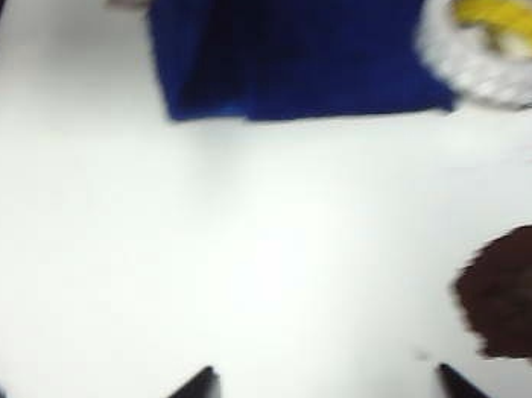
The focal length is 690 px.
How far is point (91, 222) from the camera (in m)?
0.42
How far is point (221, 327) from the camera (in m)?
0.38
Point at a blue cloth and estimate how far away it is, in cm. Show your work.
Location: (266, 32)
Edge pixels: (152, 36), (413, 25)
Size in the image = √((413 − 152)² + (36 − 25)²) = 261 px
True size ≈ 20.0 cm
Depth = focal length × true size ÷ size in the image = 690 × 20.0 ÷ 261 = 52.9 cm
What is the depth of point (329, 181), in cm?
44.6
